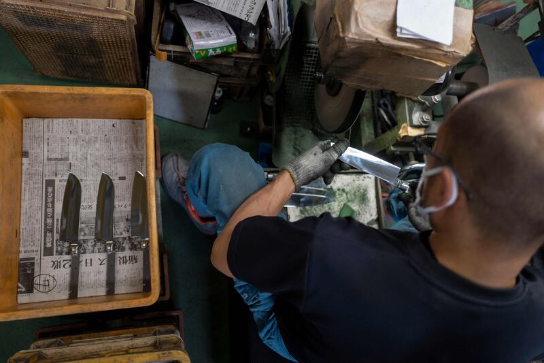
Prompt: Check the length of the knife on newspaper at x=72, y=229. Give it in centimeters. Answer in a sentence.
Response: End to end, the knife on newspaper at x=72, y=229 spans about 24.9 centimeters.

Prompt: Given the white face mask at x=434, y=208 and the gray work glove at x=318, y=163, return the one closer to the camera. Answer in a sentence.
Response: Of the gray work glove at x=318, y=163 and the white face mask at x=434, y=208, the one nearer the lens is the white face mask.

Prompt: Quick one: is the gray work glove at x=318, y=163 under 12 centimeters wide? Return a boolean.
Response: True

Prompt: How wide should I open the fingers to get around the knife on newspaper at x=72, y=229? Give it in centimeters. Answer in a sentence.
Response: The width of the knife on newspaper at x=72, y=229 is 3.8 centimeters.

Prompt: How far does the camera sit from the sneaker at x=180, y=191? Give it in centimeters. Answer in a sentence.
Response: The camera sees the sneaker at x=180, y=191 at a depth of 116.6 centimeters.

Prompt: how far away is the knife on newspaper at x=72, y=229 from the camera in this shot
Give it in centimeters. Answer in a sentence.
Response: From the lens, the knife on newspaper at x=72, y=229 is about 90.3 centimeters away.

